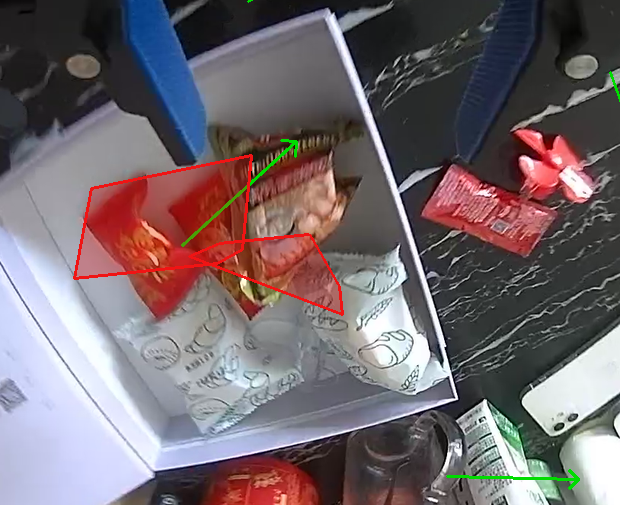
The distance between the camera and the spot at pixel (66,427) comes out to 26 cm.
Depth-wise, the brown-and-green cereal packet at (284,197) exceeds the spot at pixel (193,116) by 10 cm.
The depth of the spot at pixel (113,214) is 26 cm.
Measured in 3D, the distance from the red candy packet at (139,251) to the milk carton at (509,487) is 27 cm.
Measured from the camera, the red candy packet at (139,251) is 25 cm away.
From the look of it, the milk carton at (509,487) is 25 cm from the camera.
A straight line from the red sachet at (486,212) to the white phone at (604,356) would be 16 cm long.
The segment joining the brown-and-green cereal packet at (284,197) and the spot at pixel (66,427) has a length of 21 cm.
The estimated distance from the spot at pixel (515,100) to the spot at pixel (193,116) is 8 cm.
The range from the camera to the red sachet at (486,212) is 26 cm.
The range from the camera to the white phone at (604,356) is 30 cm.
